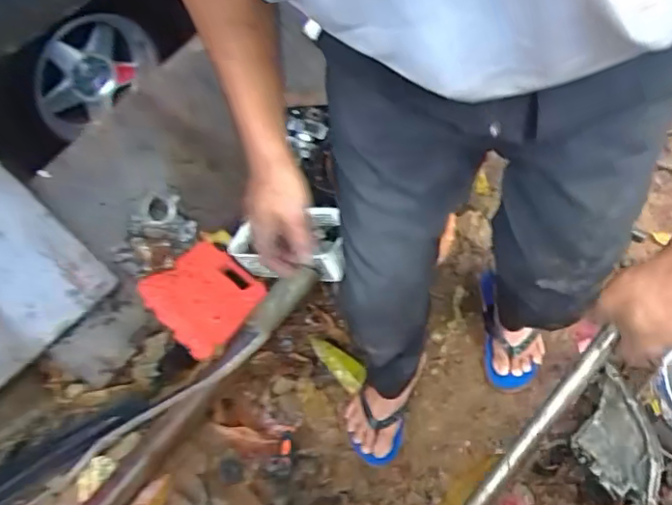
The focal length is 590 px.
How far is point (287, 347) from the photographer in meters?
1.221

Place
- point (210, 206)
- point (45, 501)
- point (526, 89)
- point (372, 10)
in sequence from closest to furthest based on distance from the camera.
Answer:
point (372, 10) → point (526, 89) → point (45, 501) → point (210, 206)

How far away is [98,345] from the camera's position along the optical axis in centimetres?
130.6

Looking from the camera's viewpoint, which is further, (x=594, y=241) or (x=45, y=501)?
(x=45, y=501)

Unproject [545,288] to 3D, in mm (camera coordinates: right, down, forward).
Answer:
(249, 43, 687)

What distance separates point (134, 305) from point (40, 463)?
378 mm

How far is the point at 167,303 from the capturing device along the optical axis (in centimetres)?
125.2

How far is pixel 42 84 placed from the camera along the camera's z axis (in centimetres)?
202.7

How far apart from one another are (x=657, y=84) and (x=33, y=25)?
120.4 cm

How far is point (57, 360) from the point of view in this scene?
128.0 centimetres

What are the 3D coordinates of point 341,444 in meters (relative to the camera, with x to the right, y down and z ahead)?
(0.010, 0.366, 1.112)

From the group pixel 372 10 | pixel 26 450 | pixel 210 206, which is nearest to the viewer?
pixel 372 10

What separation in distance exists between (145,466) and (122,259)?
0.461 m

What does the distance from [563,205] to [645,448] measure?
0.558m

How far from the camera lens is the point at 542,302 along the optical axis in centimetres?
69.7

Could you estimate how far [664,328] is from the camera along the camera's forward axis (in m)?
0.488

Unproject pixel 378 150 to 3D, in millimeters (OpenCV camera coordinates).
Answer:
(44, -106, 609)

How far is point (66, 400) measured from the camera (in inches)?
50.16

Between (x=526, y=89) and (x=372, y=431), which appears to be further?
(x=372, y=431)

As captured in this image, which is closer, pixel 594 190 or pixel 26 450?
pixel 594 190

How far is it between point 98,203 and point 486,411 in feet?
3.065

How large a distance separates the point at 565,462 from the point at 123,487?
794 millimetres

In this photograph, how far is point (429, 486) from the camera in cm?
104.0
